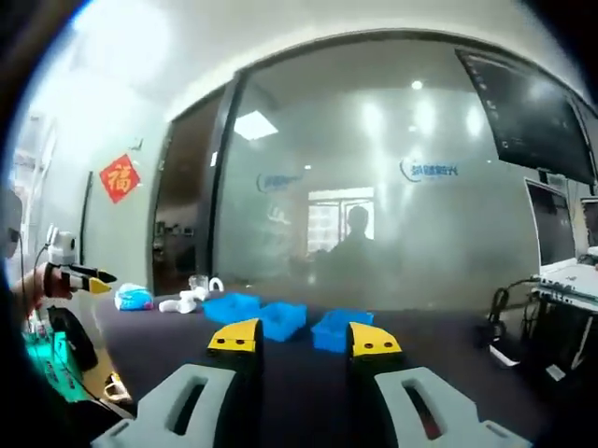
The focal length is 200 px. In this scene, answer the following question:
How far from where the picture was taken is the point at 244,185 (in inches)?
37.50

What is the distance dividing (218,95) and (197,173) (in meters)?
0.705

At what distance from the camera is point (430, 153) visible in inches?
25.13

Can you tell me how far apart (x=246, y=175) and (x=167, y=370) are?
3.000ft

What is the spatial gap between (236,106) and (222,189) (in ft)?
1.941

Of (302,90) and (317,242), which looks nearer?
(317,242)

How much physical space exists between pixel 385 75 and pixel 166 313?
1.364 m

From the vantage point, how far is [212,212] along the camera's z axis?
0.986 meters

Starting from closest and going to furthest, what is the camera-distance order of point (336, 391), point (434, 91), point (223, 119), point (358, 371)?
point (358, 371) < point (336, 391) < point (434, 91) < point (223, 119)

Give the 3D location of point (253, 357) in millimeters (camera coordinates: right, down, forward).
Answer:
(-23, 52, 67)

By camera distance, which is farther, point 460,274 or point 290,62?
point 290,62

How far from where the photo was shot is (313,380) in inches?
10.56

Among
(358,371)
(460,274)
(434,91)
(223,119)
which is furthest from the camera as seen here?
(223,119)

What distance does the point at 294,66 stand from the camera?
91.7 centimetres

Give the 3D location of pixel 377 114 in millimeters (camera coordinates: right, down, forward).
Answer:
(300, -512, 724)

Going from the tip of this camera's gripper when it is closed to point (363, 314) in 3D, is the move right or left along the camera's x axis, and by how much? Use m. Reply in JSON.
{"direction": "right", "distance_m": 0.135}

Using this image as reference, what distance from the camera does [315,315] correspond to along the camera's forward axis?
637mm

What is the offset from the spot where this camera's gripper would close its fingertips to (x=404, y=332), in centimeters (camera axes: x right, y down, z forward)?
(24.3, 21.9, 31.2)

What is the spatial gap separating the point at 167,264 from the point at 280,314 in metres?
1.354

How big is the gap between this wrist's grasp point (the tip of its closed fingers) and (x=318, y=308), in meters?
0.642

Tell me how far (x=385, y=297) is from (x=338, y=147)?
62.9 centimetres

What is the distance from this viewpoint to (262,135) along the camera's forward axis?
941 millimetres

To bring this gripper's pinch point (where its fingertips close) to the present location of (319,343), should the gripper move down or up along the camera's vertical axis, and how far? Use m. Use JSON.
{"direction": "down", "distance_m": 0.193}

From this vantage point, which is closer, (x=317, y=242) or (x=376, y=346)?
(x=376, y=346)

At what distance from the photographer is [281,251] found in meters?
0.844

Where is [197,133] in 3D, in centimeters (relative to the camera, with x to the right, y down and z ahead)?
(-89.2, -77.5, 125.8)

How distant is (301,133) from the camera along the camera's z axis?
0.853 m
